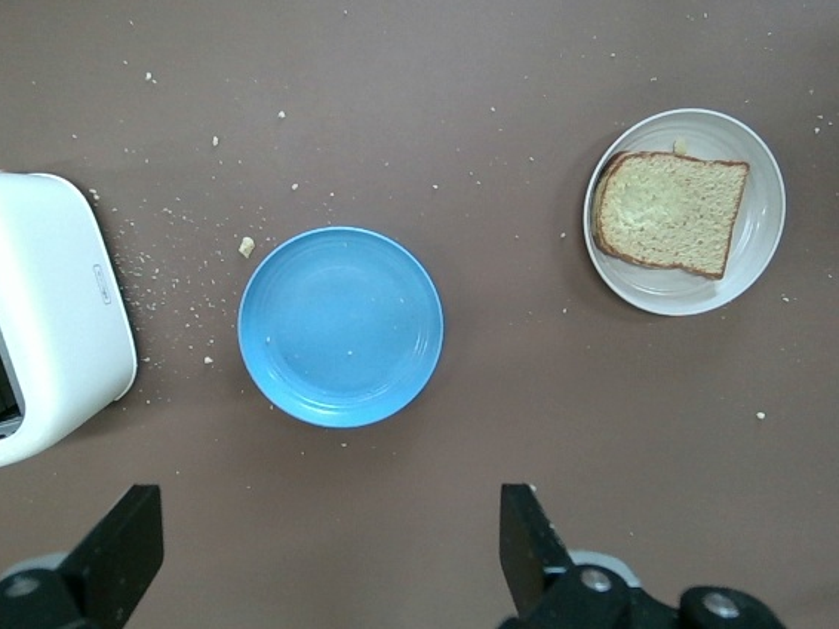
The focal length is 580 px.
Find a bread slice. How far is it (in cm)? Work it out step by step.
Pixel: (666, 206)
Endpoints: (594, 195), (734, 221)
Apparent size = √((734 − 594)² + (221 − 195)²) = 142 px
Physical size ≈ 13.7 cm
Distance from the camera = focal length × physical size ÷ apparent size = 580 × 13.7 ÷ 142 = 56.0 cm
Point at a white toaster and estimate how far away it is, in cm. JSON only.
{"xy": [0, 251], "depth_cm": 40.5}
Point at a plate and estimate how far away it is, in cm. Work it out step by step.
Pixel: (715, 135)
Endpoints: (636, 306), (731, 118)
Apparent size = √((731 − 636)² + (306 − 118)²) = 211 px
Physical size ≈ 19.8 cm
Distance from the camera = focal length × physical size ÷ apparent size = 580 × 19.8 ÷ 211 = 54.4 cm
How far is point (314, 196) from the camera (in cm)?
56.1
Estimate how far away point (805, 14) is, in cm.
54.7
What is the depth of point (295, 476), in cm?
59.7
